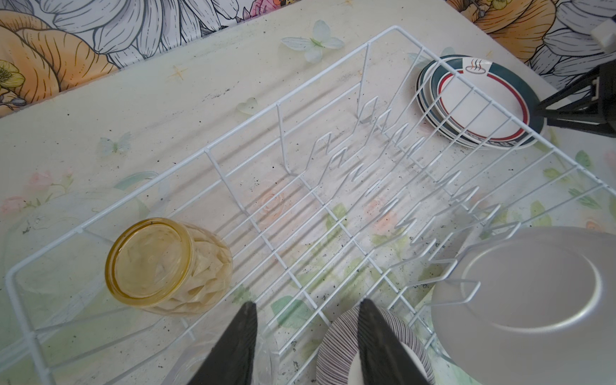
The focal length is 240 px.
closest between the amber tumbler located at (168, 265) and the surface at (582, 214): The amber tumbler located at (168, 265).
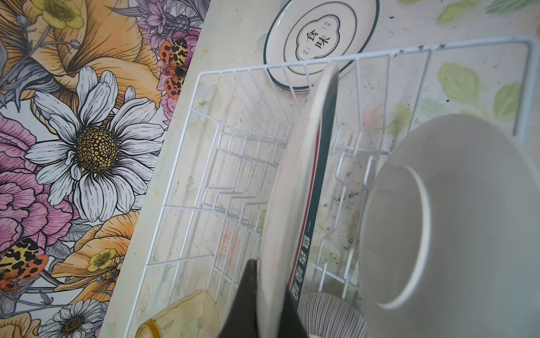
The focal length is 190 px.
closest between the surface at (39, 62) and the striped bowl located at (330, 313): The striped bowl located at (330, 313).
